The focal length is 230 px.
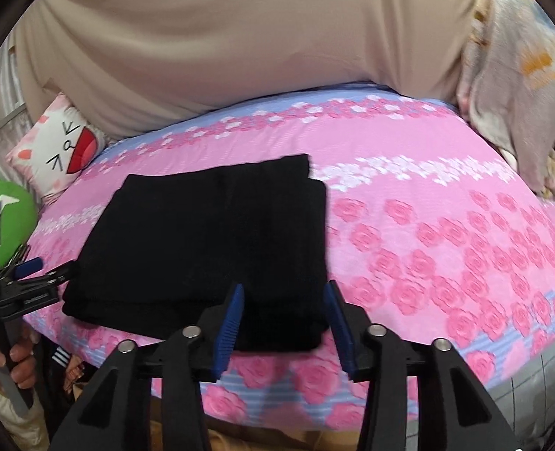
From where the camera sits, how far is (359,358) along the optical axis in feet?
0.207

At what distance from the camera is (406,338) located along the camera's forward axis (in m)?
0.135

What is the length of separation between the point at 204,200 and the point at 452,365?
0.233 m

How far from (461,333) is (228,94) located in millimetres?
680

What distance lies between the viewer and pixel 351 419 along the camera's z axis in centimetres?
10.4

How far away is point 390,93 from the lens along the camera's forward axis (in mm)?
497

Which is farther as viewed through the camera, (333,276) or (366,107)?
(366,107)

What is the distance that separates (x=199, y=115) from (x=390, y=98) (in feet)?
1.848

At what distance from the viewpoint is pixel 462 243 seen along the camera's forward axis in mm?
181

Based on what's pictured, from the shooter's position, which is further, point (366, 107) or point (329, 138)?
point (366, 107)

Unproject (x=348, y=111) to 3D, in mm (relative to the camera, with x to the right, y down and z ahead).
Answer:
(159, -261, 452)

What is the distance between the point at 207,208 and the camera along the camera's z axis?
0.213m

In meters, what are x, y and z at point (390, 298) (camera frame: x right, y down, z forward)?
(0.093, 0.060, 0.163)

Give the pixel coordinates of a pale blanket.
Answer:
(515, 80)

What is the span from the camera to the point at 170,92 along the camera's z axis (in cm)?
52.0

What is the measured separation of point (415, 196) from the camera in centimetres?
24.1

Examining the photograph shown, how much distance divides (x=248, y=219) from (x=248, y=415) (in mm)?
156

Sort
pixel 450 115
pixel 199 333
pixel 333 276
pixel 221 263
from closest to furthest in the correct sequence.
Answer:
pixel 199 333, pixel 221 263, pixel 333 276, pixel 450 115
